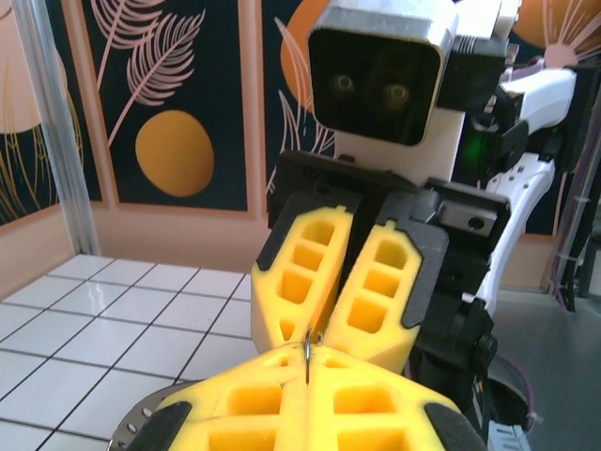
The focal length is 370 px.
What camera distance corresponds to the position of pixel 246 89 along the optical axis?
27.51 inches

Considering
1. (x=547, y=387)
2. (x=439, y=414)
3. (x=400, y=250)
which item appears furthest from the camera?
(x=547, y=387)

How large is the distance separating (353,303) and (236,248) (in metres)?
0.722

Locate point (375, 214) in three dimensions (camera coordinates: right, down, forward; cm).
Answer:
(3.2, -0.5, 15.4)

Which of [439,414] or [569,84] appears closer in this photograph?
[439,414]

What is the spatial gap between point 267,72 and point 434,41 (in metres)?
0.629

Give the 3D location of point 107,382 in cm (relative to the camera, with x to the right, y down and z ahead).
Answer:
(-25.5, 20.7, 49.1)

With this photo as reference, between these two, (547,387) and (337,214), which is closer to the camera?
(337,214)

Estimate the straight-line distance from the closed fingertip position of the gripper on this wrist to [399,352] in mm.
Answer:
34

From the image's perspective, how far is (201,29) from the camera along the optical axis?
67.2 centimetres

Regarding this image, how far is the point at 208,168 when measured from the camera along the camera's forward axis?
772 millimetres

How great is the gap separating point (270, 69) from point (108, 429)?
60.5 centimetres

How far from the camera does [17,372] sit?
505 mm

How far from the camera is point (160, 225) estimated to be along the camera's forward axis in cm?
84.2

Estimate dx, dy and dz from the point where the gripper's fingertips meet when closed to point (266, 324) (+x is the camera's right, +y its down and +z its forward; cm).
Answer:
(-1.1, -0.4, 2.0)

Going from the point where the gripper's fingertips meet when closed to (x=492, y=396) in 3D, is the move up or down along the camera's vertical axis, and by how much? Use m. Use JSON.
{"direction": "down", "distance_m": 0.185}

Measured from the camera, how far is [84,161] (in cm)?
82.1

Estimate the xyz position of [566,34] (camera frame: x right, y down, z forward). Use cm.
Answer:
(42.1, -30.4, 57.8)

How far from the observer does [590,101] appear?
39.5 centimetres

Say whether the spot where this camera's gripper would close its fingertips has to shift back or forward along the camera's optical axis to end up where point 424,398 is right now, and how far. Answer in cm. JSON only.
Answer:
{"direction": "back", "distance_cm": 2.8}

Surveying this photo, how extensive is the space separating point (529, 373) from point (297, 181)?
0.526 meters

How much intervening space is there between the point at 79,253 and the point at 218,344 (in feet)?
1.724

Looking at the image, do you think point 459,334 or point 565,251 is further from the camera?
point 565,251

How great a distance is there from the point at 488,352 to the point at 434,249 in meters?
0.321

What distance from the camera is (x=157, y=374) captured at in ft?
1.660

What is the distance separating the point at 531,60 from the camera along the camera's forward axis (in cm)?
60.0

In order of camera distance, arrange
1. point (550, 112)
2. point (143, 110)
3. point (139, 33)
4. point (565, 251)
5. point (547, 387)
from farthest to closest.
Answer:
point (143, 110)
point (139, 33)
point (565, 251)
point (547, 387)
point (550, 112)
